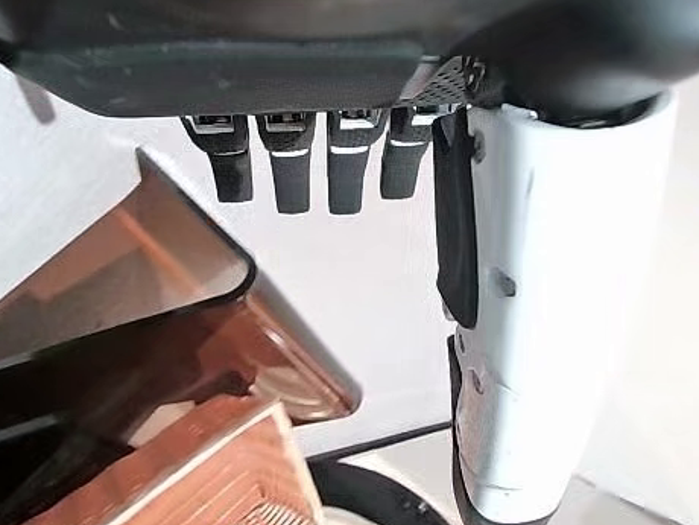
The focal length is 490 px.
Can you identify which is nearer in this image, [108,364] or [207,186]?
[108,364]

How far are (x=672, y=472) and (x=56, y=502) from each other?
1426 millimetres

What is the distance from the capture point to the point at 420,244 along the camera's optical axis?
1.099m

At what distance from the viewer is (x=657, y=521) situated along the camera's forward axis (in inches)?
52.25

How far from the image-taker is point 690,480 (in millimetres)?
1263

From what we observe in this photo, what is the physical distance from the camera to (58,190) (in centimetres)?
52.8

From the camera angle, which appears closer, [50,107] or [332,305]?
[50,107]

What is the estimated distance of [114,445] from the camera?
366 mm

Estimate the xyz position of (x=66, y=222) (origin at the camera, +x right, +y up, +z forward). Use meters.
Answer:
(-0.330, 0.046, 0.549)

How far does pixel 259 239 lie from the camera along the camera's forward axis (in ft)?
2.595

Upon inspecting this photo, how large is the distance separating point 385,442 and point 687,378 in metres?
0.734

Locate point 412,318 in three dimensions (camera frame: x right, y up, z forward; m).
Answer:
(0.152, -0.137, 1.207)

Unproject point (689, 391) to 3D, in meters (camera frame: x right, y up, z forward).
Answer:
(0.786, -0.299, 1.201)

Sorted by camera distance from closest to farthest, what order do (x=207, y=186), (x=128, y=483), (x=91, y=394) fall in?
(x=128, y=483), (x=91, y=394), (x=207, y=186)

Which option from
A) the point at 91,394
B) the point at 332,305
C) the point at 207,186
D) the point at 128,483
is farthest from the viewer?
the point at 332,305

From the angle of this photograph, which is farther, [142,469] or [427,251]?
[427,251]

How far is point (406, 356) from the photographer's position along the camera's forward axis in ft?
4.164

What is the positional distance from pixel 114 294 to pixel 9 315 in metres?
0.121

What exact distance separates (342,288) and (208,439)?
65.9cm

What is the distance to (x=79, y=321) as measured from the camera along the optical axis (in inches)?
23.94

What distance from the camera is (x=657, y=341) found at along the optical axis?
120.9 centimetres

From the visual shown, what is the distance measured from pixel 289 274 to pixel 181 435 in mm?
536

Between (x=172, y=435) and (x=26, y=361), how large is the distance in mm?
177
